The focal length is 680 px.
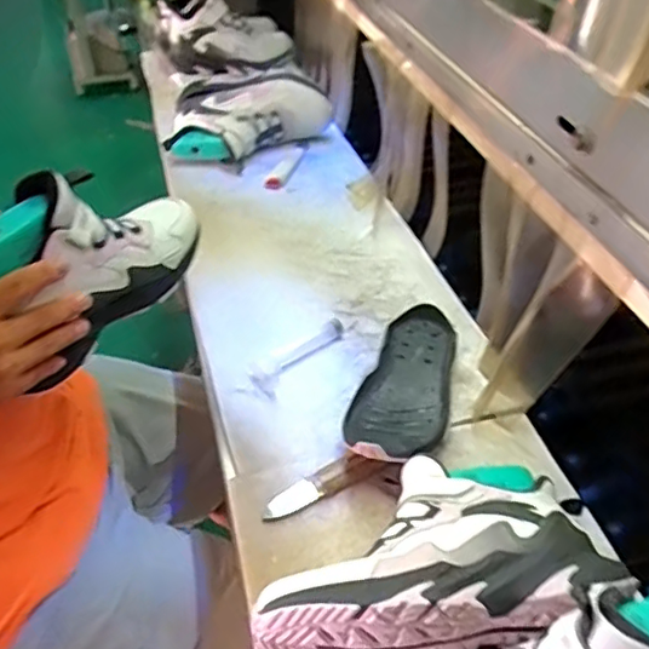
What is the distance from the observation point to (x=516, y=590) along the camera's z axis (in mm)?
446

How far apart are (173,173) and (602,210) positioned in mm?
721

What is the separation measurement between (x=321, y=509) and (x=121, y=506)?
0.943 feet

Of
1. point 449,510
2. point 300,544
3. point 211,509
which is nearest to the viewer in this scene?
point 449,510

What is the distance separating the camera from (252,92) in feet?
3.646

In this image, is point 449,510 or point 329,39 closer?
point 449,510

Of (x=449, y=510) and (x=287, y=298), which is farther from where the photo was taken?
(x=287, y=298)

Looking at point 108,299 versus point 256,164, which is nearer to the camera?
point 108,299

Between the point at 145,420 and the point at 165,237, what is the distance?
1.166 feet

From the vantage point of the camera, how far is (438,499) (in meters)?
0.532

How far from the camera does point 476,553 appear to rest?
467 mm

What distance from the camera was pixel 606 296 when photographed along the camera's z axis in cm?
51.8

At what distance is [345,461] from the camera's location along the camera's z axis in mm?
623

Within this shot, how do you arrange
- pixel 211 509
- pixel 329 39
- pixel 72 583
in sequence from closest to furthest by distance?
pixel 72 583
pixel 211 509
pixel 329 39

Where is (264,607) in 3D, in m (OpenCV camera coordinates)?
(-0.040, 0.187, 0.453)

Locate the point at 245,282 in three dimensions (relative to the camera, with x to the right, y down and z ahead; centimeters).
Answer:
(-10.0, -5.2, 85.9)

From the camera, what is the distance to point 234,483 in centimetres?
61.2

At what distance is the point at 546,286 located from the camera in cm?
59.2

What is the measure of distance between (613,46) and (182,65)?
1079 mm

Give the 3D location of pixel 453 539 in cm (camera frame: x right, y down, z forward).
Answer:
(9.1, 15.2, 48.4)

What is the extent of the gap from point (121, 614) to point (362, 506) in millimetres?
285

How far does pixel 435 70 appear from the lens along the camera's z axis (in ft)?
2.533

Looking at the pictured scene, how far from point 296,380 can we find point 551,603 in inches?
13.79
